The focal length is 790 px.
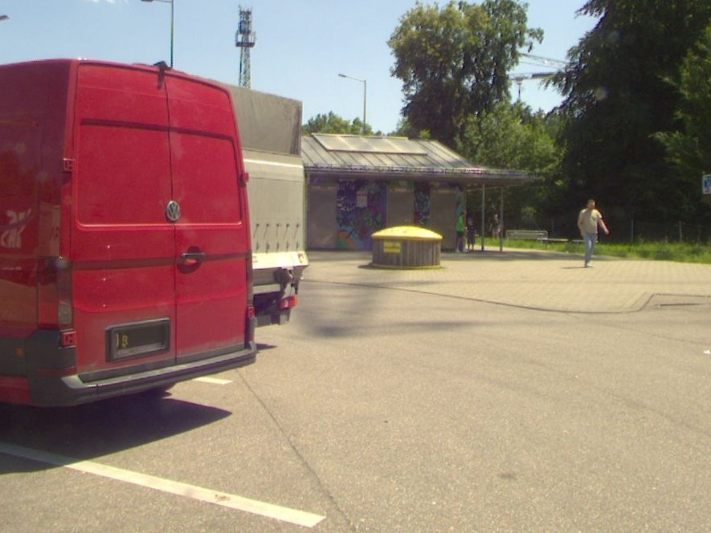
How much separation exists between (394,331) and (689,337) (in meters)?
3.79

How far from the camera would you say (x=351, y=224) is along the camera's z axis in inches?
1164

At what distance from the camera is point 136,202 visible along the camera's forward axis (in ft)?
17.0

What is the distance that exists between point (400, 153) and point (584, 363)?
22817 millimetres

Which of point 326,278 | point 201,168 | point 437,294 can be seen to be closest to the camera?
point 201,168

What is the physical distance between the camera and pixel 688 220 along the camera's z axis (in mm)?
50599

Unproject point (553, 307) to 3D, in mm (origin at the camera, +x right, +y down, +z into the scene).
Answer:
(3421, 662, 14053)

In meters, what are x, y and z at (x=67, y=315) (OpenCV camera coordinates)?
(-1.78, 0.29, 4.79)

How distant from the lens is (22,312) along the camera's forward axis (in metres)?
4.88

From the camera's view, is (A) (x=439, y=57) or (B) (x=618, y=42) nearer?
(B) (x=618, y=42)

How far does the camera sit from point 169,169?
17.9ft

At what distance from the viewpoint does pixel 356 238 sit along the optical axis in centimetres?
2960

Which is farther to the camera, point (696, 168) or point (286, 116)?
point (696, 168)

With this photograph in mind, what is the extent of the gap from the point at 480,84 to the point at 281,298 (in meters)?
56.4

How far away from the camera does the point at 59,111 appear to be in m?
4.80

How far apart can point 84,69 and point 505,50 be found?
61.8m

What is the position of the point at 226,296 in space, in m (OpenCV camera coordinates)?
(-0.98, 0.22, 5.93)

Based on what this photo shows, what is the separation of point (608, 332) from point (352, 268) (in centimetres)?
1100

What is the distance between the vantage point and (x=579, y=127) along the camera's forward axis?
51611 mm

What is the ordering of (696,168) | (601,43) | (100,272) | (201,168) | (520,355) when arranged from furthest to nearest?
(601,43) → (696,168) → (520,355) → (201,168) → (100,272)

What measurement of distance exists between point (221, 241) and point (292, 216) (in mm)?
3476

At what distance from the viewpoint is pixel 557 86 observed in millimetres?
53461
